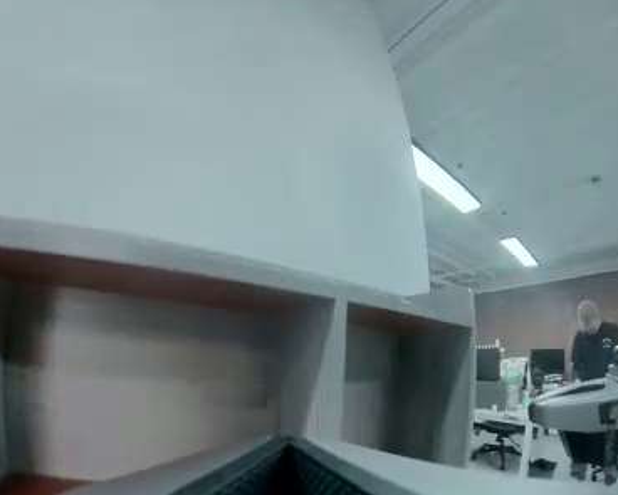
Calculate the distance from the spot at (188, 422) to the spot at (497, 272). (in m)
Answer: About 5.600 m apart.
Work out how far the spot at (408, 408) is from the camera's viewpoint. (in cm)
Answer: 35.6 cm or so.
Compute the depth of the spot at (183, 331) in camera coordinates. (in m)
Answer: Somewhere near 0.239 m.
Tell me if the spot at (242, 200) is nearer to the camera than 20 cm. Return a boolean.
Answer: False
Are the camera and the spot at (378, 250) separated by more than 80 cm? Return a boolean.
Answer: False
